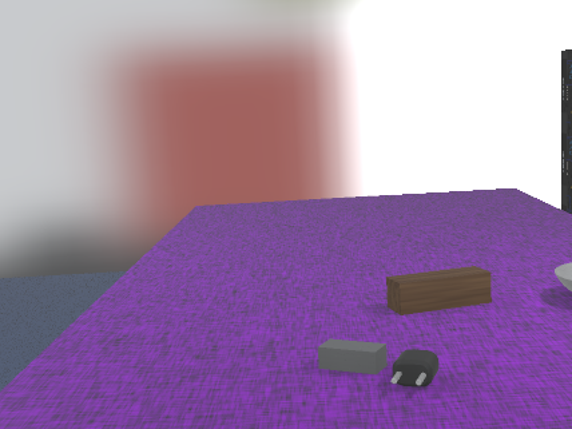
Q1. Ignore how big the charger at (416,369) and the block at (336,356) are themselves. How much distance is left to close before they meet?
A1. 1.9 centimeters

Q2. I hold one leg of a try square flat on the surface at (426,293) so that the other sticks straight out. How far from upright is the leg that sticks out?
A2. 90°

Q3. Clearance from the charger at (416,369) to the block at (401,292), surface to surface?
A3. 17.9 centimeters

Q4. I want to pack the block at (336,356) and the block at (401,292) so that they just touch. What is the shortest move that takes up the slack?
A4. 15.1 centimeters

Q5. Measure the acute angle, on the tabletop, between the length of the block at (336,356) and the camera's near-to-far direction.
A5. 61°

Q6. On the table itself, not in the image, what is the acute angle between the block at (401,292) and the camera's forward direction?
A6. 76°

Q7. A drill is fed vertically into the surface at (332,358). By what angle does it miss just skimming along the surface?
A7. 0°

